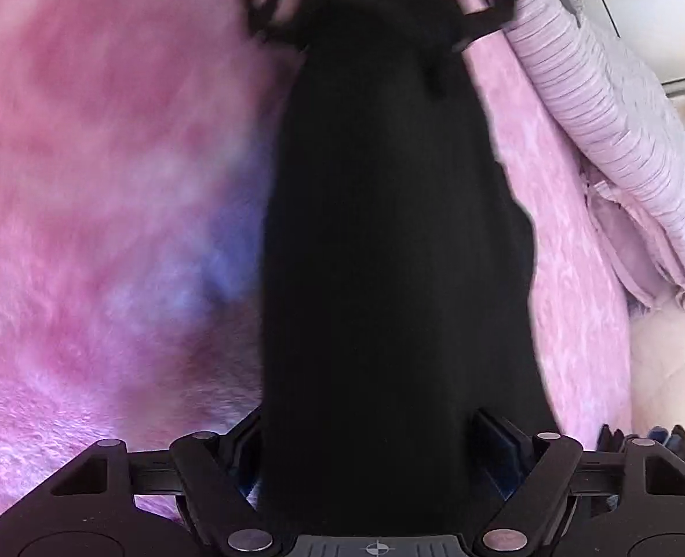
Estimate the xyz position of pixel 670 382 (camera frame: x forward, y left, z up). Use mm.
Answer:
(843, -849, -256)

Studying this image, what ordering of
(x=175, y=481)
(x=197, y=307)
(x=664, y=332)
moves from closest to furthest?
1. (x=175, y=481)
2. (x=197, y=307)
3. (x=664, y=332)

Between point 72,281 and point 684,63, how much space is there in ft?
8.123

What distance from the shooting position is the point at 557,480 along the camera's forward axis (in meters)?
0.066

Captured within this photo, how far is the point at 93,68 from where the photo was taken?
0.471 feet

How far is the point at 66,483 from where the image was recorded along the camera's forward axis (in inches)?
2.58

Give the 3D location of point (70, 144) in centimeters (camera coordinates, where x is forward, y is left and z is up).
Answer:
(13.5, 10.5, 5.3)

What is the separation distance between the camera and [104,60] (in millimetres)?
147

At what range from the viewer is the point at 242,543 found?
0.174 ft

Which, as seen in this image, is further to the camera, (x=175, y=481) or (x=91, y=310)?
(x=91, y=310)

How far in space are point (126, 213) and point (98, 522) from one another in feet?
0.403

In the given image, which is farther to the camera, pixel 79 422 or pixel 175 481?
pixel 79 422

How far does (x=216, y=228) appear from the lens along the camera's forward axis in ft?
0.576

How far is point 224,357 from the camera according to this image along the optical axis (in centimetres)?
16.5

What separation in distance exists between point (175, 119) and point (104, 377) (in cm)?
11.2

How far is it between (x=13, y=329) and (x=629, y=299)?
1249mm

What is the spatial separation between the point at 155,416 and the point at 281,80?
0.579ft

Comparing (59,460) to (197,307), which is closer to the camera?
(59,460)

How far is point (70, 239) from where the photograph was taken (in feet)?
0.428

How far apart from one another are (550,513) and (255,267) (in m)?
0.153

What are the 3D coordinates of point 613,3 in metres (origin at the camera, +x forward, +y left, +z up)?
(1.391, -1.225, 1.333)

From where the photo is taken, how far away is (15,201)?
11.6cm

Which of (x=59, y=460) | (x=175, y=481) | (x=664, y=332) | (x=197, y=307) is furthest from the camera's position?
(x=664, y=332)
